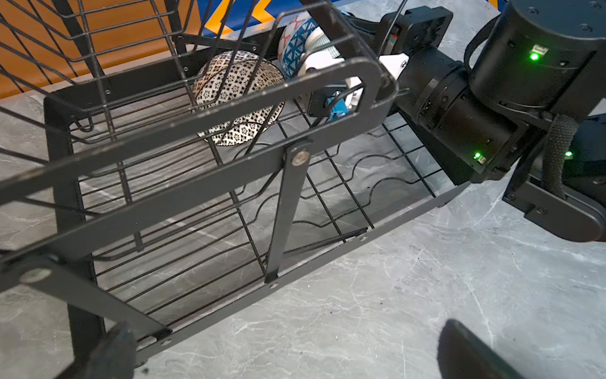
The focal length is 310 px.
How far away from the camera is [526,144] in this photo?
243mm

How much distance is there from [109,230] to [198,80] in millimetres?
244

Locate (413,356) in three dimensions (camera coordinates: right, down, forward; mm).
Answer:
(108, 152, 330)

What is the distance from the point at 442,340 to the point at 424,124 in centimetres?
21.4

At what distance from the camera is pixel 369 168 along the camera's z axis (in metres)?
0.413

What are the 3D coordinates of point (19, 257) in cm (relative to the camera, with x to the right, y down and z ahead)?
(-8.6, 1.9, 9.3)

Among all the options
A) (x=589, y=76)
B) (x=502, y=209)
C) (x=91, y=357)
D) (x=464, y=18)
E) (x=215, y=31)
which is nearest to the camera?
(x=91, y=357)

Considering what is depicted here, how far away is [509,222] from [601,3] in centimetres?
27.2

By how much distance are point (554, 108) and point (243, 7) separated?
0.462m

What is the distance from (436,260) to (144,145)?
360 millimetres

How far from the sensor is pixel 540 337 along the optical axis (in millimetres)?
352

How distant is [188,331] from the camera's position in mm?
283

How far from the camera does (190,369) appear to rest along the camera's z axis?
30.1cm

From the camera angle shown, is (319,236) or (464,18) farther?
(464,18)

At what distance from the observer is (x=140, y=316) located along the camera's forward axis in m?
0.187

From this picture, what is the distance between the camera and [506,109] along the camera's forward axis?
0.727 feet

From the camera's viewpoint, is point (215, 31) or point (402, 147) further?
point (215, 31)

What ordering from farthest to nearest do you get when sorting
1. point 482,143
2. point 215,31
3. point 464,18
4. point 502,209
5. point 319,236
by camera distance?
1. point 464,18
2. point 215,31
3. point 502,209
4. point 319,236
5. point 482,143

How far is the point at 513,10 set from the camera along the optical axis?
0.184m

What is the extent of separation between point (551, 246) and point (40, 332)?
0.560 meters

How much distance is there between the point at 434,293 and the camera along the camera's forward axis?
1.175 ft

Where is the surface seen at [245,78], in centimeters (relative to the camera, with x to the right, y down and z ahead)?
(-6.5, -11.6, 33.5)
